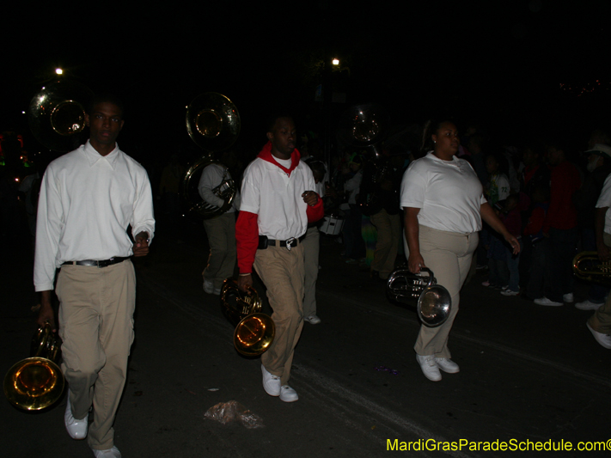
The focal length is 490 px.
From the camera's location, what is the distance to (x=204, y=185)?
7151mm

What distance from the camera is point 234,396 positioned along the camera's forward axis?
13.7ft

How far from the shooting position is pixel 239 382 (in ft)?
14.5

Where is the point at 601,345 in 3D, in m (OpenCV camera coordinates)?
(3.17, 1.25, 5.23)

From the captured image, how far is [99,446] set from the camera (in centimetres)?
318

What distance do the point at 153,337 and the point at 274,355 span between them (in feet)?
7.10

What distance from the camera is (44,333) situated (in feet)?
11.1

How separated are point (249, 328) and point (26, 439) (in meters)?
1.77

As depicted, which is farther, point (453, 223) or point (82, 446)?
point (453, 223)

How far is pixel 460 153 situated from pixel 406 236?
5.18 meters

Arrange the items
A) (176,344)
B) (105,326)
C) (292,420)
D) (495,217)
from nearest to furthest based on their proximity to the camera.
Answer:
1. (105,326)
2. (292,420)
3. (495,217)
4. (176,344)

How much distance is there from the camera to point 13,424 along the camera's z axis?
3.80 m

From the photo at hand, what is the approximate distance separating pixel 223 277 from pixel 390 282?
11.9ft

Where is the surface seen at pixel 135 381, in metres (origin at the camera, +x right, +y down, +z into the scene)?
(-1.52, 1.37, 4.46)

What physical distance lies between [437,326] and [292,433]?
1576 mm

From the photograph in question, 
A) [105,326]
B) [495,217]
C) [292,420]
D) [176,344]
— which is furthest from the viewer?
[176,344]

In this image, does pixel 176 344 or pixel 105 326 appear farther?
pixel 176 344

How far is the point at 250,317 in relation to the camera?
3948 millimetres

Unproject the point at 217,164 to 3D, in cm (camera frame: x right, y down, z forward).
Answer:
(-129, -95, 729)

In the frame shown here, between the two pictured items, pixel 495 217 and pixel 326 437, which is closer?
pixel 326 437

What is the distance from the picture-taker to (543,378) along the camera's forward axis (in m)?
4.50

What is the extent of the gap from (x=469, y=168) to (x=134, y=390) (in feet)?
11.6

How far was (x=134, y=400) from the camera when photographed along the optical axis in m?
4.11
